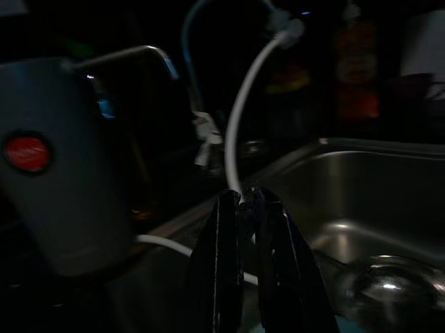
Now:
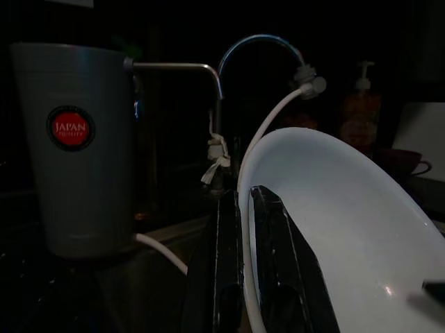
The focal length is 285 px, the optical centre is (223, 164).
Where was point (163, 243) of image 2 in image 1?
[170, 237]
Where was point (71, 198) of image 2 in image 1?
[55, 221]
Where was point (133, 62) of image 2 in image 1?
[73, 64]
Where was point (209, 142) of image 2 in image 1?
[194, 122]
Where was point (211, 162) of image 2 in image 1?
[202, 142]
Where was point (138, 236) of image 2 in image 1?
[140, 237]
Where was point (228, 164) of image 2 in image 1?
[220, 141]
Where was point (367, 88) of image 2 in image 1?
[357, 15]
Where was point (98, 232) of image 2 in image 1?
[95, 246]
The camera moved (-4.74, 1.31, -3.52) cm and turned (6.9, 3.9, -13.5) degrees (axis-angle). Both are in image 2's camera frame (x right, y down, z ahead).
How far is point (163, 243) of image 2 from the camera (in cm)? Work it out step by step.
In image 1: (170, 237)
Lens distortion: small
Without the rotation = (170, 237) rotated by (-6.9, -3.9, 13.5) degrees = (127, 258)
Shift in x = 127 - 163 = -36 px
Pixels from centre = 127 - 223 = -96 px
Depth = (focal length * move right - pixels from centre * move ahead) / shift = (285 * (-4.74) - (-96) * (-3.52)) / (-36) = (-1350.9 - 337.92) / (-36) = -1688.82 / (-36) = 46.9 cm
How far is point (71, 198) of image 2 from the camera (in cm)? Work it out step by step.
In image 1: (55, 221)
Lens distortion: small
Without the rotation = (55, 221) rotated by (-6.9, -3.9, 13.5) degrees = (10, 214)
Shift in x = 10 - 71 = -61 px
Pixels from centre = 10 - 223 = -213 px
Depth = (focal length * move right - pixels from centre * move ahead) / shift = (285 * (-4.74) - (-213) * (-3.52)) / (-61) = (-1350.9 - 749.76) / (-61) = -2100.66 / (-61) = 34.4 cm
